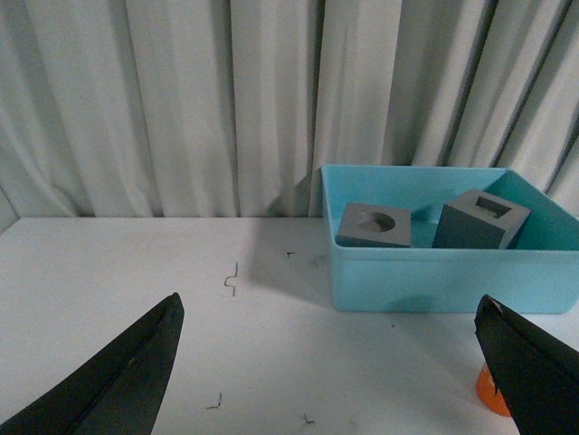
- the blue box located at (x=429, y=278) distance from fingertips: 354 mm
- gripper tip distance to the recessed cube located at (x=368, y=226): 396 mm
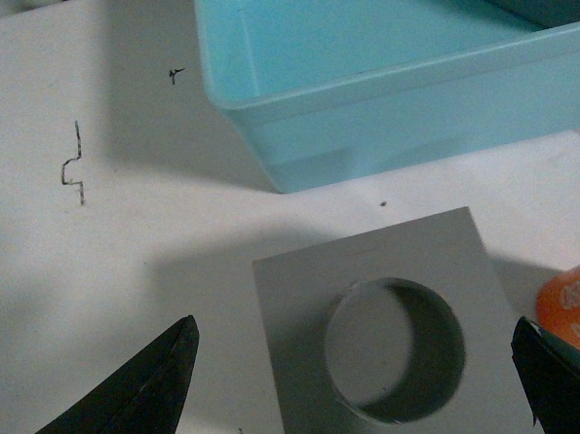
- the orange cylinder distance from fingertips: 134 mm
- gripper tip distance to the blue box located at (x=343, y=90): 97 mm
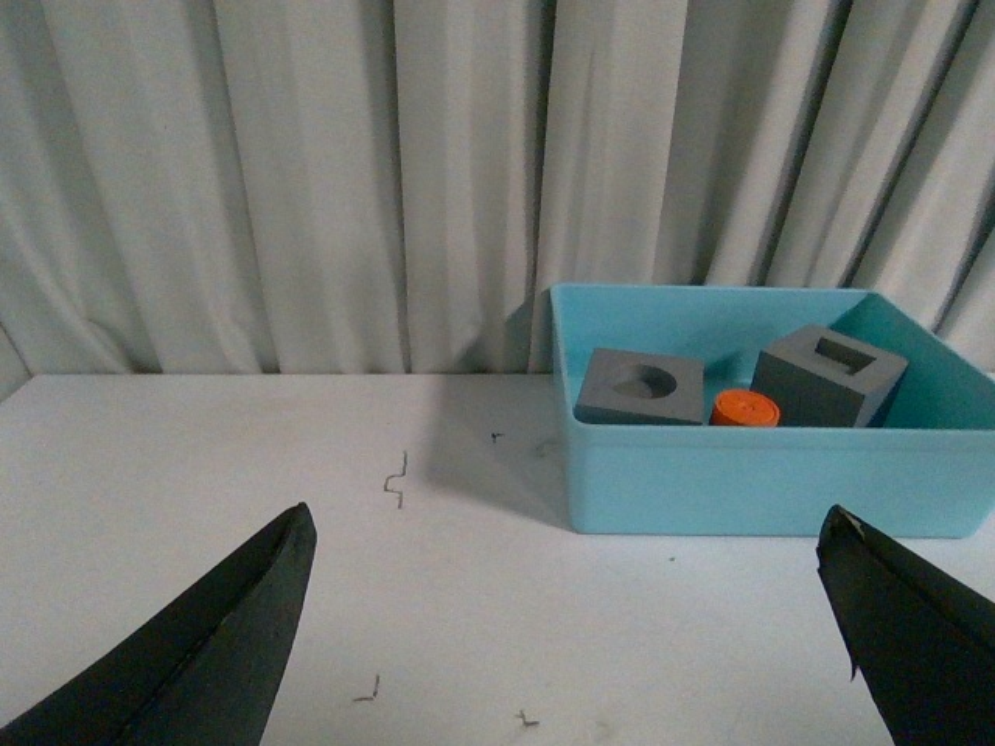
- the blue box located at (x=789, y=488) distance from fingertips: 380 mm
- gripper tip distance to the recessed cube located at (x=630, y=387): 395 mm
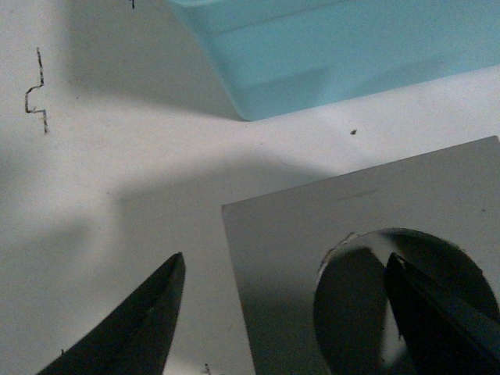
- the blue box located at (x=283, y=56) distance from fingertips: 83 mm
